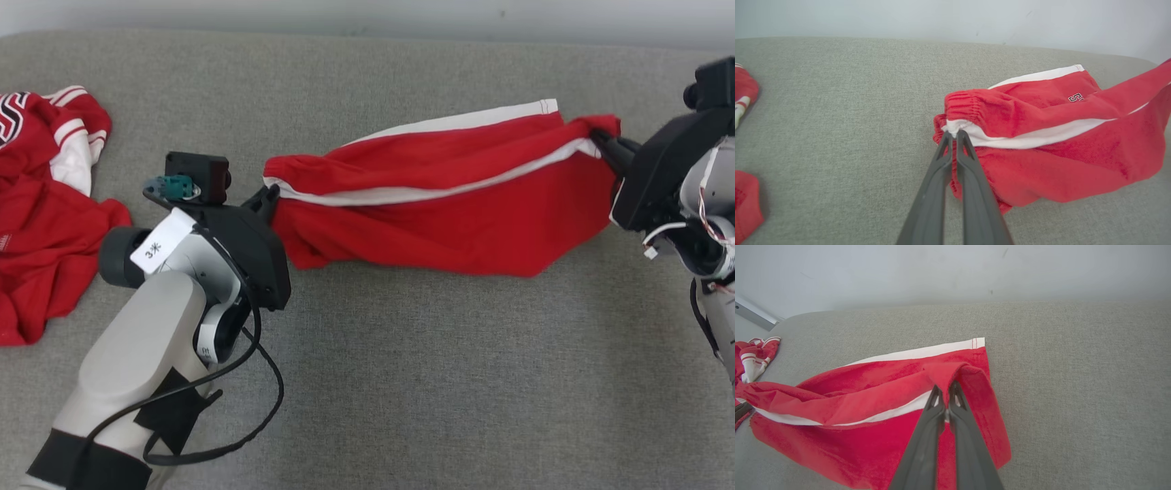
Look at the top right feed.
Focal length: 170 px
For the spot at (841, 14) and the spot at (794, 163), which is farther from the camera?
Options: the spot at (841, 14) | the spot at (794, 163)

the spot at (841, 14)

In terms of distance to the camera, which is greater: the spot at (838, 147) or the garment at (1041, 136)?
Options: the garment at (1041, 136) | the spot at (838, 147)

the spot at (838, 147)

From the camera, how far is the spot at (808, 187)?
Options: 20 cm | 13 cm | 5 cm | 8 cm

13 cm

